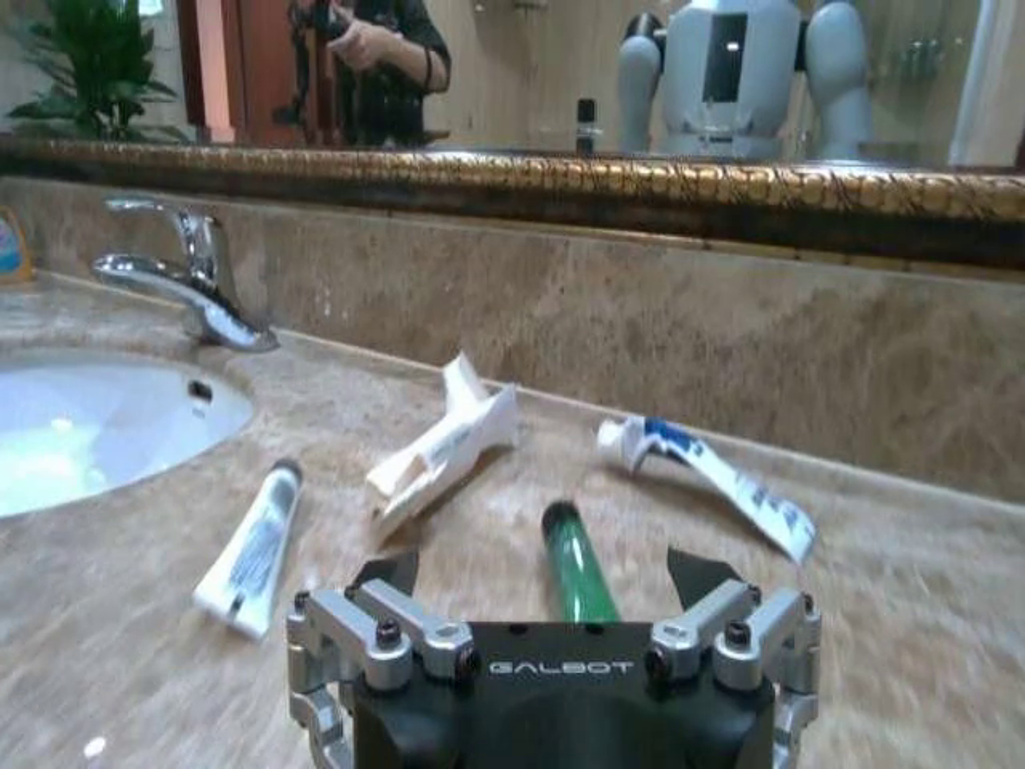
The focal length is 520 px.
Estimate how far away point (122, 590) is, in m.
0.26
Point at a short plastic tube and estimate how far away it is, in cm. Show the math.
Pixel: (577, 577)
Endpoints: (555, 574), (597, 557)
Span in the image = sqrt((597 - 555)^2 + (574 - 557)^2) = 45 px
True span: about 2.3 cm
Depth = focal length * true span / span in the image = 520 * 2.3 / 45 = 26.6 cm
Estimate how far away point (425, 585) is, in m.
0.28
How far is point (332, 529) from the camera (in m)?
0.32
